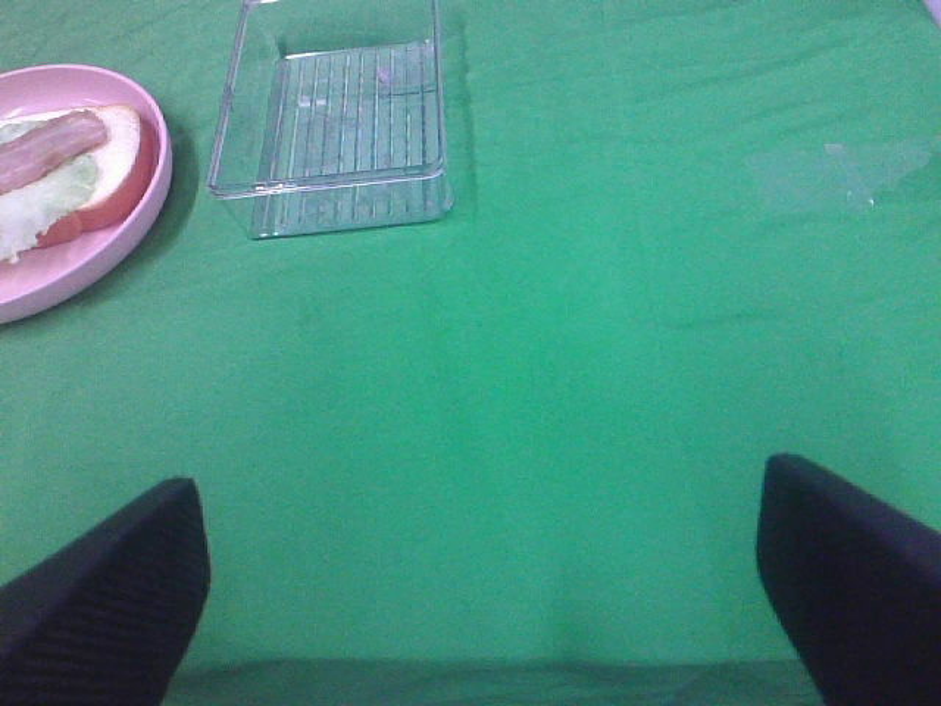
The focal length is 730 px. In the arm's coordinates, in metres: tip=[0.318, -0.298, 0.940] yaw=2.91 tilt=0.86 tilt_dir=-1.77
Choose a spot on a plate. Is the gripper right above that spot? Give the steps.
Plate: pixel (149, 193)
Going straight down, the gripper lands at: (475, 644)
Gap right in the picture ≈ -0.189 m
Gap up in the picture ≈ 0.244 m
Picture right, in the arm's axes = (cos(yaw), sin(yaw)) = (cos(2.91), sin(2.91)) = (-0.973, 0.230)
Picture up, in the arm's axes = (-sin(yaw), cos(yaw)) = (-0.230, -0.973)
Move = gap right × picture right + gap up × picture up = -0.189 × (-0.973, 0.230) + 0.244 × (-0.230, -0.973) = (0.128, -0.281) m
Goal = tip + move = (0.318, -0.298) + (0.128, -0.281) = (0.446, -0.579) m
Distance to move = √(0.128² + (-0.281)²) = 0.309 m
Lined up (within 0.02 m)? 0.309 ≥ 0.02, so no
